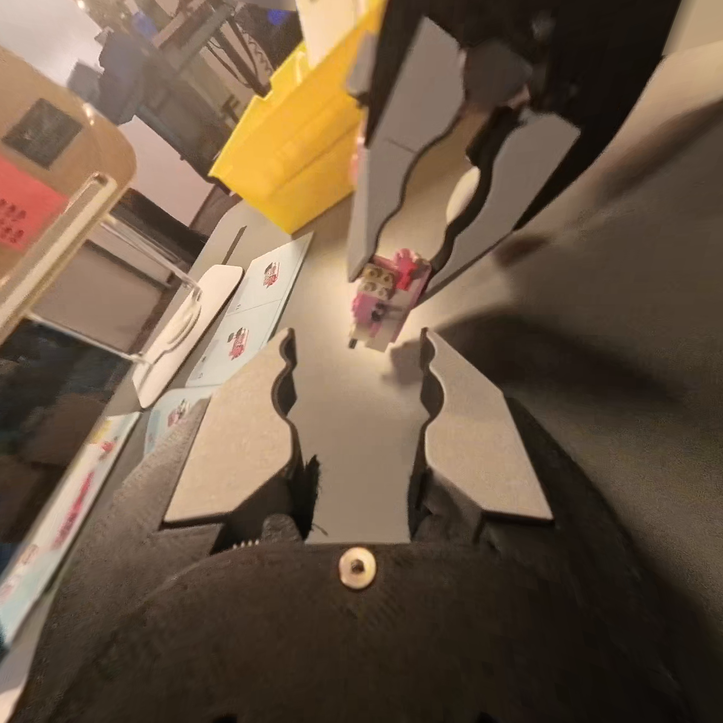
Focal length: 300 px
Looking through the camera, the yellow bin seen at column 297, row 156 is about 29.9 cm away.
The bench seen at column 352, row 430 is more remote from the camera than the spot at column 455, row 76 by 7.4 cm.
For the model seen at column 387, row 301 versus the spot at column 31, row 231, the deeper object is the spot at column 31, row 231.
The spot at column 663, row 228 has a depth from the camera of 13.5 cm.
